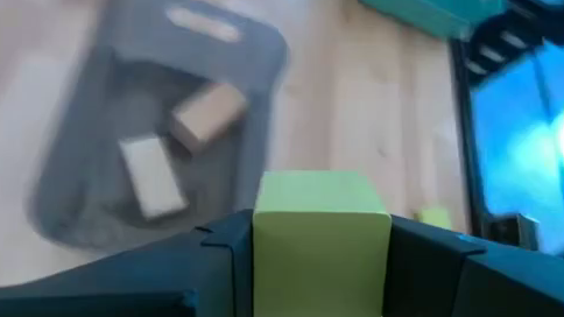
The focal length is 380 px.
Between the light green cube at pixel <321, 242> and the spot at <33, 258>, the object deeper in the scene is the spot at <33, 258>.
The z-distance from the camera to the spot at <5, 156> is 27 cm.
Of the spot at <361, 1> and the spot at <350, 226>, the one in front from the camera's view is the spot at <350, 226>.
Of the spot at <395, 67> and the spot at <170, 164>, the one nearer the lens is the spot at <170, 164>.
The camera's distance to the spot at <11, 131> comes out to 28 cm.
